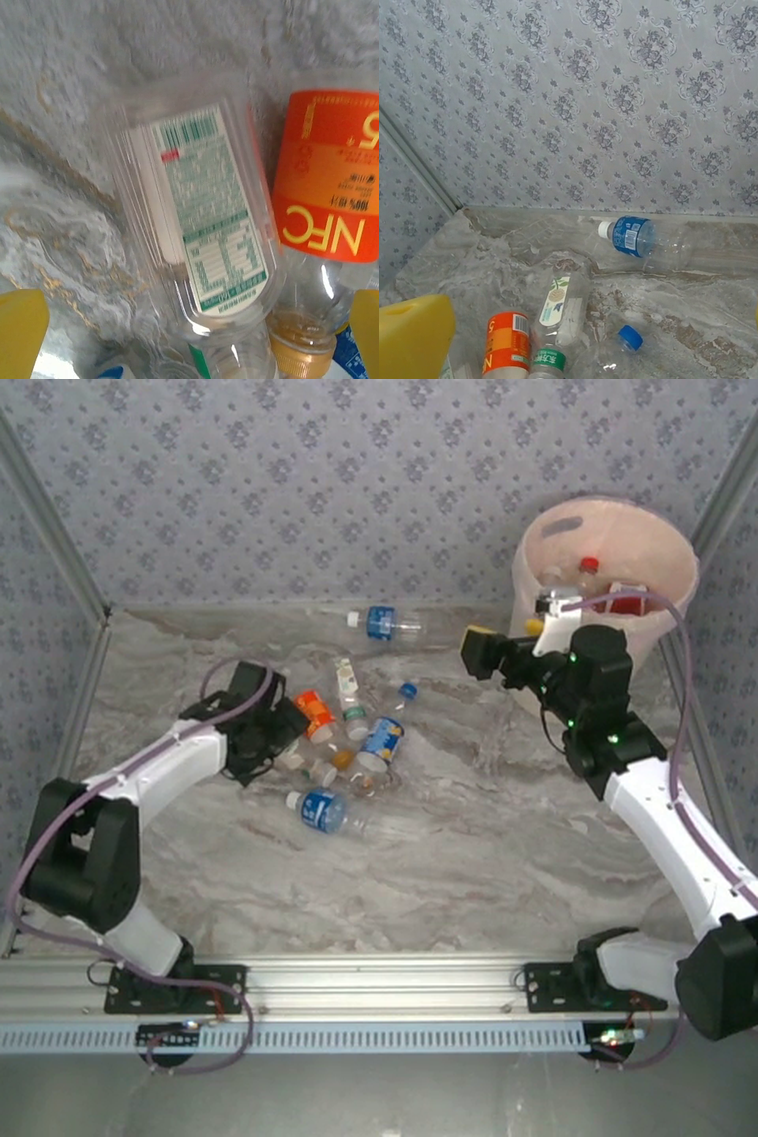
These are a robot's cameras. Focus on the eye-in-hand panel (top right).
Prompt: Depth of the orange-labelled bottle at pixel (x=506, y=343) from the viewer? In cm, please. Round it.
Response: 41 cm

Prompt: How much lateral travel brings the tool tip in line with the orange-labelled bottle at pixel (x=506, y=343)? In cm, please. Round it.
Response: Left: 13 cm

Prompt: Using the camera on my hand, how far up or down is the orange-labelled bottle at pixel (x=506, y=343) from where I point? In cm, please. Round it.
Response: Down: 29 cm

